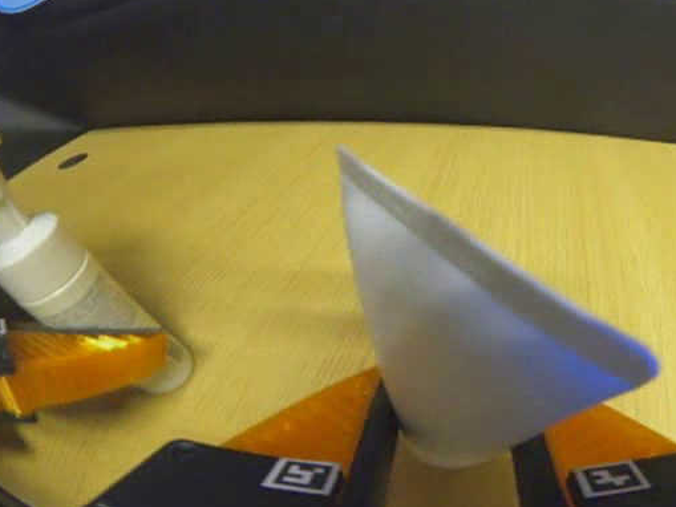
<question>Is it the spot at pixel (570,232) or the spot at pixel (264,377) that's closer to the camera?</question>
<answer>the spot at pixel (264,377)</answer>
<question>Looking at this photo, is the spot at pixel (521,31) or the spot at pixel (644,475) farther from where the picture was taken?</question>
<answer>the spot at pixel (521,31)</answer>
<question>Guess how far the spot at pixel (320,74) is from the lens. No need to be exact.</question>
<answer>approx. 412 mm</answer>
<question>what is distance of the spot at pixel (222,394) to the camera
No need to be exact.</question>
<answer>approx. 191 mm</answer>
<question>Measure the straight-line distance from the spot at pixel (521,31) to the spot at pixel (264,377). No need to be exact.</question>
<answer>approx. 379 mm</answer>
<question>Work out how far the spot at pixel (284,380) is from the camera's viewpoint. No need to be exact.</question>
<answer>approx. 191 mm</answer>
